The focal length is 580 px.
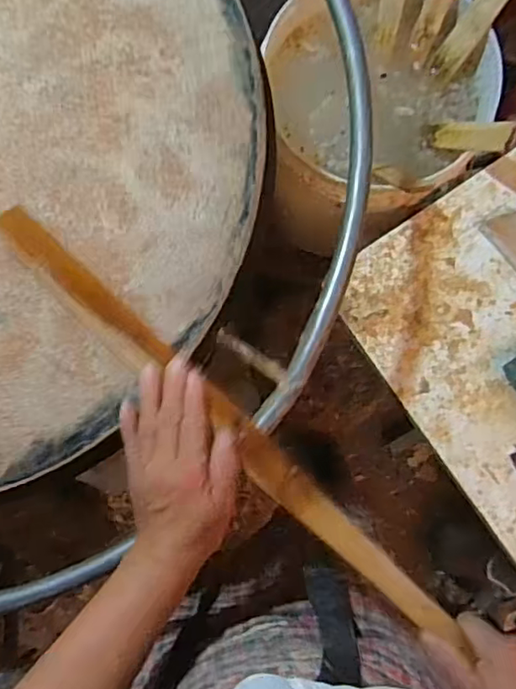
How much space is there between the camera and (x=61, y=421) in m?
0.470

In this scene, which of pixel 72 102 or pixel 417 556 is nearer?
pixel 72 102

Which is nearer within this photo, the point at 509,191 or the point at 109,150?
the point at 109,150

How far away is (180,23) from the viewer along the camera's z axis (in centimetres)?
52.5

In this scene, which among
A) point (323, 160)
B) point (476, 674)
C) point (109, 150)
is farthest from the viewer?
point (323, 160)

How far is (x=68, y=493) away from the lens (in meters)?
1.339

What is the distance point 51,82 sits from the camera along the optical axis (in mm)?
509

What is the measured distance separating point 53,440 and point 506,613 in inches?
44.41

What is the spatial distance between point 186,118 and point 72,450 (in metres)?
0.302

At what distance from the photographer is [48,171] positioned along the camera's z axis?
498 mm

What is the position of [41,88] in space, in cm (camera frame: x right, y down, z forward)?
(-19.5, -22.5, 50.8)

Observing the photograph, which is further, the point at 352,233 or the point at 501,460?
the point at 501,460

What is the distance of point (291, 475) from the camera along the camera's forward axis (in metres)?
0.474

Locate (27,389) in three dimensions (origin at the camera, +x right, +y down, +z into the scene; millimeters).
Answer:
(-199, 39, 474)

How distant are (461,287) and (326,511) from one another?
353 mm

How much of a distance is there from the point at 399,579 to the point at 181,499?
0.189 metres

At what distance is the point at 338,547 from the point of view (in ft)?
1.511

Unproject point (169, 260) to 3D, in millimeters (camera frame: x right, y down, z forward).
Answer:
(-79, -70, 494)

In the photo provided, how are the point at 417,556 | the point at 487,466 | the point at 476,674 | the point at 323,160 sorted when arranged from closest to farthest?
the point at 476,674 < the point at 487,466 < the point at 323,160 < the point at 417,556

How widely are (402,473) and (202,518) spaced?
962 millimetres

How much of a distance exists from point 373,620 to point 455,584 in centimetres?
74.6

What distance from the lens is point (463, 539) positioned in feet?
4.103

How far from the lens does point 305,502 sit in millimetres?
468
